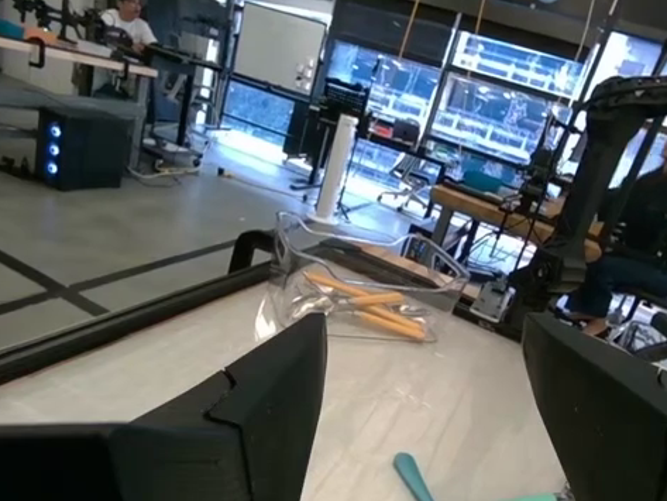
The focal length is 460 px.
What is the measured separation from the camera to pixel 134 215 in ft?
9.667

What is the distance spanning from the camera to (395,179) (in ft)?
13.956

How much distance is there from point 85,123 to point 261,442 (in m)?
3.353

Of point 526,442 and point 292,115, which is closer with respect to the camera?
point 526,442

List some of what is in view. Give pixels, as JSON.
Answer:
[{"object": "person", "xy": [647, 220]}]

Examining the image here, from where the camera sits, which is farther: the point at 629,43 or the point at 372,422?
the point at 629,43

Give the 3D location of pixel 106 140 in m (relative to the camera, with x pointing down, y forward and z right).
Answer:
(-0.714, 3.133, -1.461)

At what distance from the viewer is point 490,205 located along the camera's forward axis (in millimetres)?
1894

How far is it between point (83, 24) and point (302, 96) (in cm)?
211.2

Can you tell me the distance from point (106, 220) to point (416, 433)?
2.739 metres

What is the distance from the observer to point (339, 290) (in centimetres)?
66.7

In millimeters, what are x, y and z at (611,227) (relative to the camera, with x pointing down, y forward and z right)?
(-98, 1845, 1199)

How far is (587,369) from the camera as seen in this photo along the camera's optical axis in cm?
7.4

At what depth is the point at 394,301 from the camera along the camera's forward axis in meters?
0.653

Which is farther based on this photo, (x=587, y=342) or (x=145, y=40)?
(x=145, y=40)

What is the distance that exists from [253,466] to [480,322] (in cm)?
70.6

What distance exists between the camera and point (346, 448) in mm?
400

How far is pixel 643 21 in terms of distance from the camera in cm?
364.5
